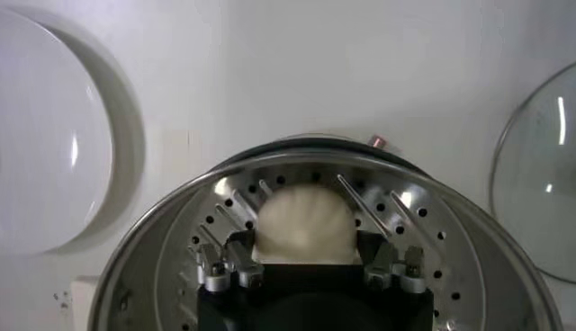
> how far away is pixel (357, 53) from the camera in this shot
The camera is 35 centimetres from pixel (357, 53).
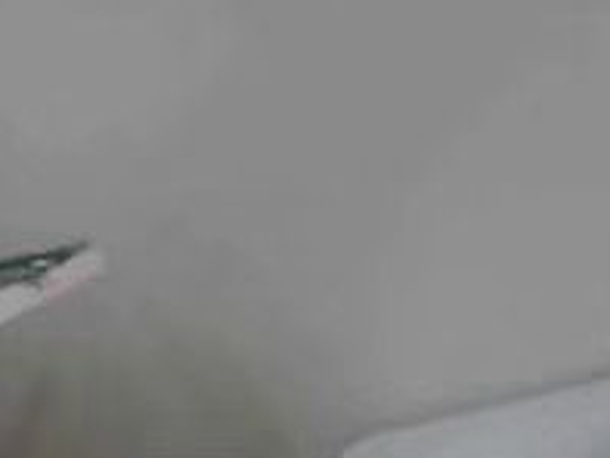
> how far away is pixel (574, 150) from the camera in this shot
The camera is 72 centimetres from pixel (574, 150).
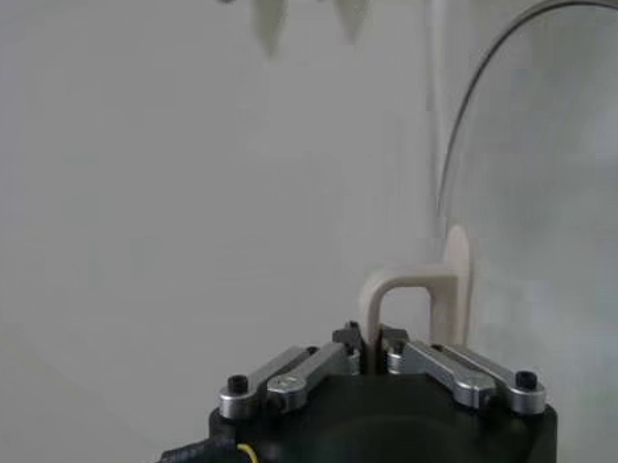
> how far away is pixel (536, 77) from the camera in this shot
The camera is 29 centimetres from pixel (536, 77).
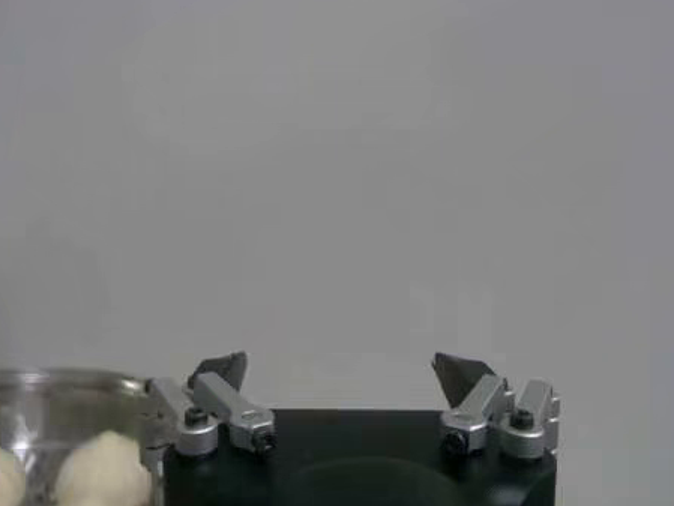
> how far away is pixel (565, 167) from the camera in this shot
The camera is 47 centimetres from pixel (565, 167).
